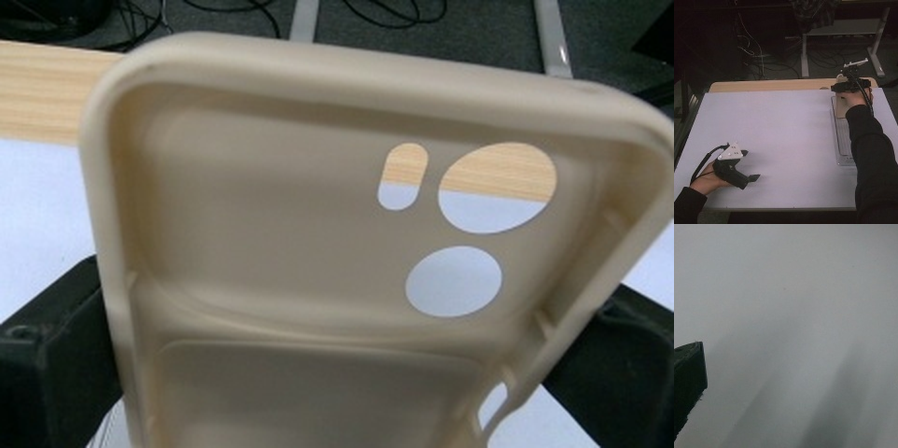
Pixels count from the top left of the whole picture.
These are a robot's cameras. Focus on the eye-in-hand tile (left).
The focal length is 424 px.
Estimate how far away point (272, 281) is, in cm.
7.4
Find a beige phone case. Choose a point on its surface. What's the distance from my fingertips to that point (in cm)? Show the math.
Where the fingertips would meet: pixel (318, 257), depth ≈ 11.2 cm
Beige phone case: pixel (302, 291), depth ≈ 7.5 cm
Forward = object depth - fingertip depth = 7.5 - 11.2 = -3.7 cm
Right of the fingertips ≈ -0.6 cm
Down from the fingertips ≈ 0.4 cm
Total distance = √(forward² + right² + down²) = √((-3.7)² + (-0.6)² + 0.4²) = 3.8 cm
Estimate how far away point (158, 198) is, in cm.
6.5
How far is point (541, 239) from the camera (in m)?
0.067
